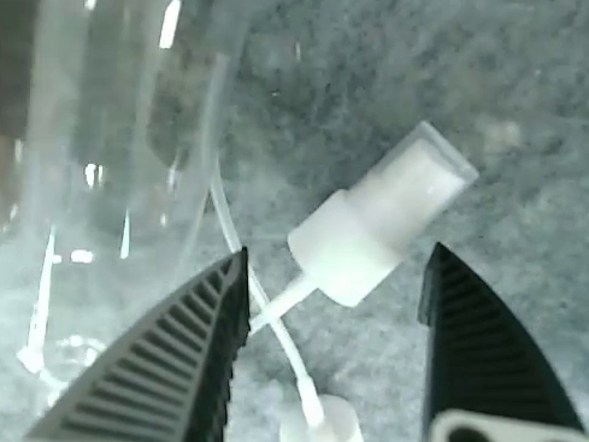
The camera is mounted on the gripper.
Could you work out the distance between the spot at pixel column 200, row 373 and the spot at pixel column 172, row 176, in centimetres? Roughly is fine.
Around 5 centimetres
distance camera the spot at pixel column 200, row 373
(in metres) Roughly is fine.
Around 0.10 metres
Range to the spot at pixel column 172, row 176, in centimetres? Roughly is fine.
Around 13 centimetres
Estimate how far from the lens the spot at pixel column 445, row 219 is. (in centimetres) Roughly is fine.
Around 14 centimetres
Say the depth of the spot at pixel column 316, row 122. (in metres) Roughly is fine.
Around 0.12 metres
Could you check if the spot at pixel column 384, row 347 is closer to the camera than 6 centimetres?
Nope
